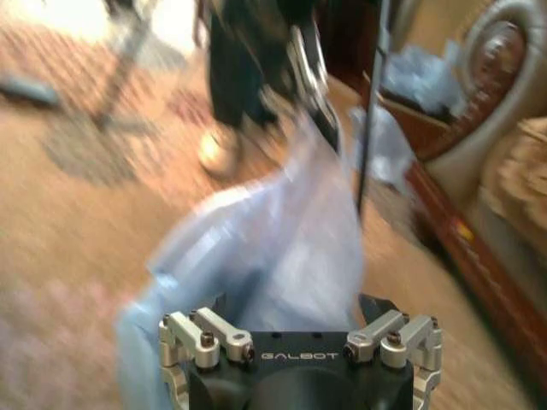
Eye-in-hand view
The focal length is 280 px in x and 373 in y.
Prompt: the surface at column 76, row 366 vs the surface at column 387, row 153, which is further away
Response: The surface at column 387, row 153

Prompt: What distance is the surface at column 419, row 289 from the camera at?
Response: Around 0.829m

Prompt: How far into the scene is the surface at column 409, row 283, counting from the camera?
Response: Around 0.835m

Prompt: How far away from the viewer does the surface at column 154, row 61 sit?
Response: Around 1.235m

